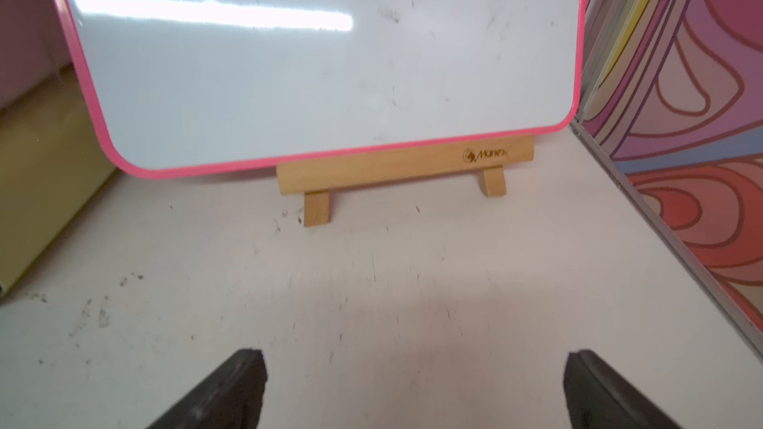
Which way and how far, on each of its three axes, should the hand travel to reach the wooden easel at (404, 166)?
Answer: 0.013 meters left; 0.000 meters up; 0.149 meters forward
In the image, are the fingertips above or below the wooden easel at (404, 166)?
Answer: below
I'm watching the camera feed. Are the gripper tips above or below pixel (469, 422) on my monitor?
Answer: above
